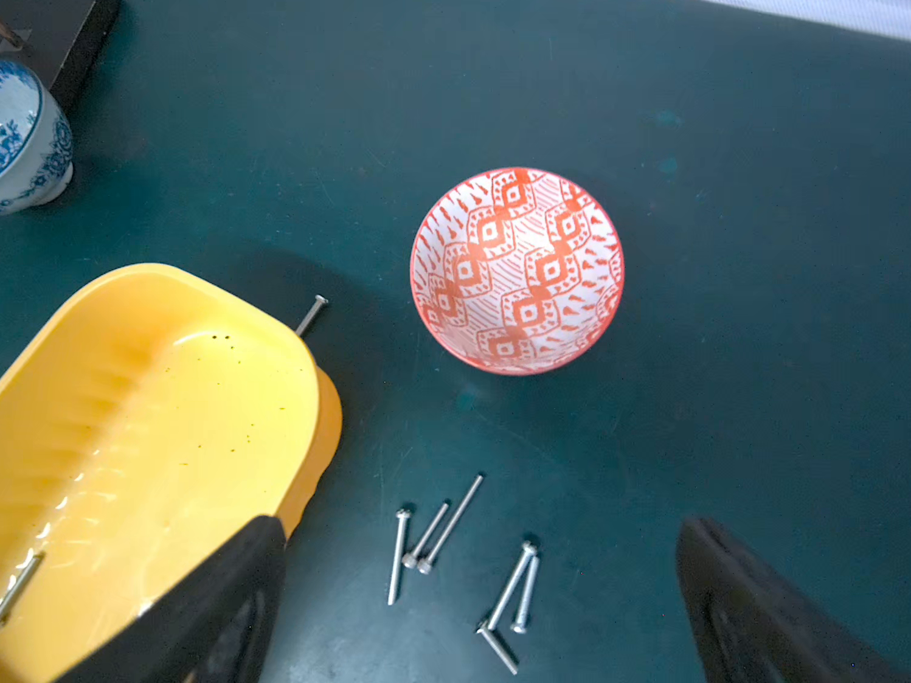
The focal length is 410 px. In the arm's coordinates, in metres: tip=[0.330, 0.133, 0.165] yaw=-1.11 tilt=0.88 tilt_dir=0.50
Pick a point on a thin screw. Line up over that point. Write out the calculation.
Thin screw: pixel (426, 562)
Going straight down, the gripper lands at: (486, 521)
Offset right in the picture ≈ -0.034 m
Offset up in the picture ≈ -0.020 m
Picture right, in the arm's axes = (cos(yaw), sin(yaw)) = (cos(-1.11), sin(-1.11)) = (0.445, -0.896)
Picture up, in the arm's axes = (-sin(yaw), cos(yaw)) = (0.896, 0.445)
Move = offset right × picture right + offset up × picture up = -0.034 × (0.445, -0.896) + (-0.020) × (0.896, 0.445) = (-0.033, 0.022) m
Target = tip + move = (0.330, 0.133) + (-0.033, 0.022) = (0.297, 0.155) m
Length of the move = √((-0.033)² + 0.022²) = 0.040 m
Lined up before moving (within 0.02 m)? 0.040 ≥ 0.02, so no
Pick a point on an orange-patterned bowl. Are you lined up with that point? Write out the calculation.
Orange-patterned bowl: pixel (516, 248)
Going straight down, the gripper lands at: (486, 521)
Offset right in the picture ≈ 0.021 m
Offset up in the picture ≈ 0.156 m
Picture right, in the arm's axes = (cos(yaw), sin(yaw)) = (cos(-1.11), sin(-1.11)) = (0.445, -0.896)
Picture up, in the arm's axes = (-sin(yaw), cos(yaw)) = (0.896, 0.445)
Move = offset right × picture right + offset up × picture up = 0.021 × (0.445, -0.896) + 0.156 × (0.896, 0.445) = (0.149, 0.051) m
Target = tip + move = (0.330, 0.133) + (0.149, 0.051) = (0.479, 0.184) m
Length of the move = √(0.149² + 0.051²) = 0.157 m
Lined up (within 0.02 m)? 0.157 ≥ 0.02, so no
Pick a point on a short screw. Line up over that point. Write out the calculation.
Short screw: pixel (402, 514)
Going straight down, the gripper lands at: (486, 521)
Offset right in the picture ≈ -0.049 m
Offset up in the picture ≈ 0.003 m
Picture right, in the arm's axes = (cos(yaw), sin(yaw)) = (cos(-1.11), sin(-1.11)) = (0.445, -0.896)
Picture up, in the arm's axes = (-sin(yaw), cos(yaw)) = (0.896, 0.445)
Move = offset right × picture right + offset up × picture up = -0.049 × (0.445, -0.896) + 0.003 × (0.896, 0.445) = (-0.019, 0.045) m
Target = tip + move = (0.330, 0.133) + (-0.019, 0.045) = (0.311, 0.178) m
Length of the move = √((-0.019)² + 0.045²) = 0.049 m
Lined up before moving (within 0.02 m)? 0.049 ≥ 0.02, so no
